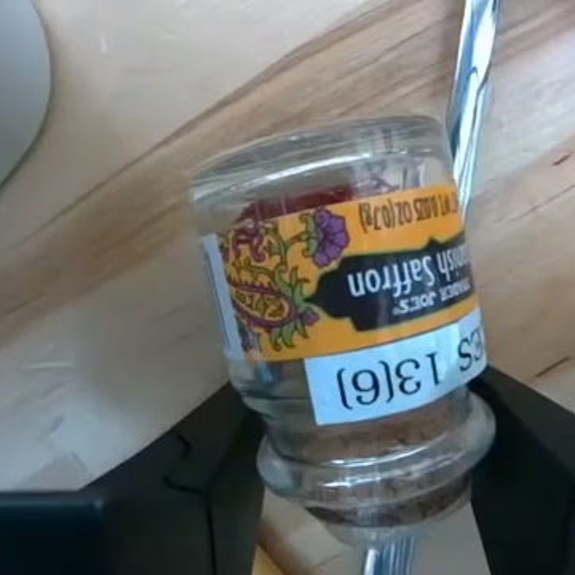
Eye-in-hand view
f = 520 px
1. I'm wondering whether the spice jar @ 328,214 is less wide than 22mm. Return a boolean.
False
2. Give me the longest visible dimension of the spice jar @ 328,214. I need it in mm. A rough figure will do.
57
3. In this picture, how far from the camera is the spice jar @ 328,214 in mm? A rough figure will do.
65
